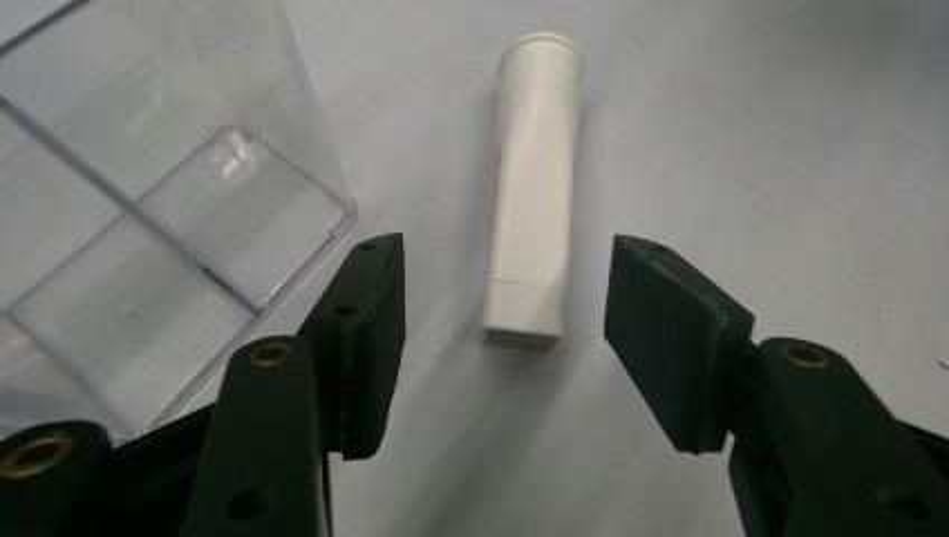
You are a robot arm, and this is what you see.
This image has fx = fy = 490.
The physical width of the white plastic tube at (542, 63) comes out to 0.019 m.
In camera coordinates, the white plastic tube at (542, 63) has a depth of 0.138 m.
